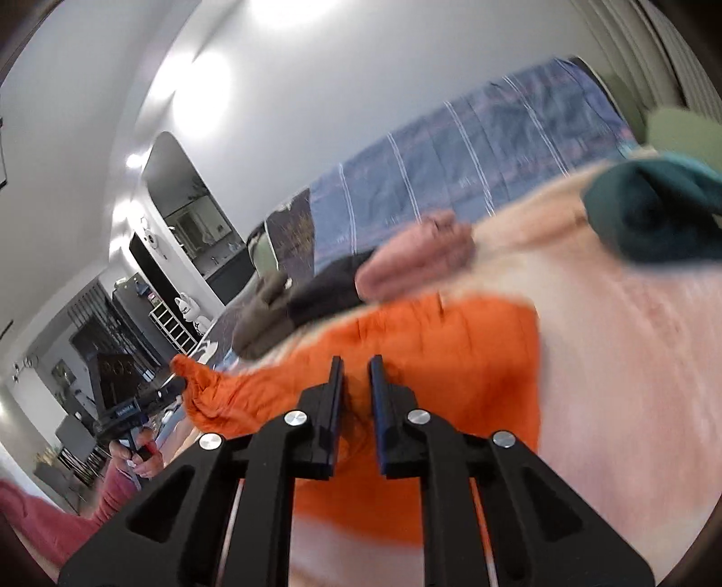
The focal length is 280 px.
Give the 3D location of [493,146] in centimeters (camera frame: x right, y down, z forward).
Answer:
(51.2, -55.3, 84.5)

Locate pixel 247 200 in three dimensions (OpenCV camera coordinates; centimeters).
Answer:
(-75.8, -63.8, 173.5)

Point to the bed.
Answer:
(631, 361)

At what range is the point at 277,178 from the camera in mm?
1543

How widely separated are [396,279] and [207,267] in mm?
3288

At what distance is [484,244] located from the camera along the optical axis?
61.0cm

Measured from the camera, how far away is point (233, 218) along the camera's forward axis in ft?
6.181

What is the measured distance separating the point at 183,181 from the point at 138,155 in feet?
2.978

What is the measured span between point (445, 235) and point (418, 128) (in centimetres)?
79.3

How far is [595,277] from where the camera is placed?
25.6 centimetres

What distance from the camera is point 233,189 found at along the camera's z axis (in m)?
1.737

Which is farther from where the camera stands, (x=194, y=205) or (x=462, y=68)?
(x=194, y=205)

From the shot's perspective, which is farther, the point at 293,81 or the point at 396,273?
the point at 293,81

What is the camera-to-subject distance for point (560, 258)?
0.363 meters

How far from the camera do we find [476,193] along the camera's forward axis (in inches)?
35.73

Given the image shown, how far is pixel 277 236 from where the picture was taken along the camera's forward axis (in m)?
1.577

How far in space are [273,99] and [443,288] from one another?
1.492 m

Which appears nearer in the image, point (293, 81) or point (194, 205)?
point (293, 81)
